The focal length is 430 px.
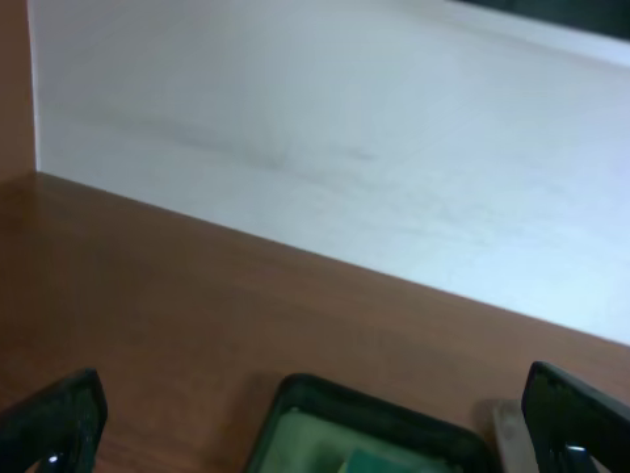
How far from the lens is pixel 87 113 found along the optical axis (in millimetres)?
652

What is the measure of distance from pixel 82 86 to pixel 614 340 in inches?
35.52

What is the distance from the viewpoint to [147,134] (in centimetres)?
64.7

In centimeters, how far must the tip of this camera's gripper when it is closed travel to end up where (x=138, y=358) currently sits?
36.3

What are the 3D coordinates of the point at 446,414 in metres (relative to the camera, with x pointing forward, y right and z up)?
(0.428, 0.134, -0.180)

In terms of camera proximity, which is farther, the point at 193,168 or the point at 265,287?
the point at 193,168

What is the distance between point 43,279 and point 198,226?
0.233 metres

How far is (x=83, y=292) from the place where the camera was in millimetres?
470

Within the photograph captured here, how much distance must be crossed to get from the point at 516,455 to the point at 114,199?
0.645 metres

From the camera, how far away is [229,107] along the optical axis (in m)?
0.607

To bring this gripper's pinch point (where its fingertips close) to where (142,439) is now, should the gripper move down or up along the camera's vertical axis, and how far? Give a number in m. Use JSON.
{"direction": "down", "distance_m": 0.126}

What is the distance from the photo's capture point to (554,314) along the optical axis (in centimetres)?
65.3

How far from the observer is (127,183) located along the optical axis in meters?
0.685

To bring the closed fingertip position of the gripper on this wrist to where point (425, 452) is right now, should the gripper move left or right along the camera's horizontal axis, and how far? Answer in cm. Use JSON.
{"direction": "right", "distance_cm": 9.9}

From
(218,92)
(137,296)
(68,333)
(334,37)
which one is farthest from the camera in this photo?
(218,92)

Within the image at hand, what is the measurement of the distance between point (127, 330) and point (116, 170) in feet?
1.118

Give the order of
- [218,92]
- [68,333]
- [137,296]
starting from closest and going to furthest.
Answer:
[68,333] → [137,296] → [218,92]

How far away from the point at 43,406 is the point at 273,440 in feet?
1.028

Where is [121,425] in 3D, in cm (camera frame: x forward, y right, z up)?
(34.0, -15.5, -15.1)

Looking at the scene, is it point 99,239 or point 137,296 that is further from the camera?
point 99,239

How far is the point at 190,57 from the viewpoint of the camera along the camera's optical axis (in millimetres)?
590

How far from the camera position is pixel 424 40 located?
0.527 metres

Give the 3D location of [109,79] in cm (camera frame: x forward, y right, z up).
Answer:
(62.4, -30.1, 23.0)

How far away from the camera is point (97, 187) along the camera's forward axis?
69.8 cm

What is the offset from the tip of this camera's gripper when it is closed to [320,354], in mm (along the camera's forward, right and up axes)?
(375, 7, -96)

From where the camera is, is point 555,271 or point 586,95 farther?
point 555,271

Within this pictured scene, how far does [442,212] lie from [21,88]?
0.655 meters
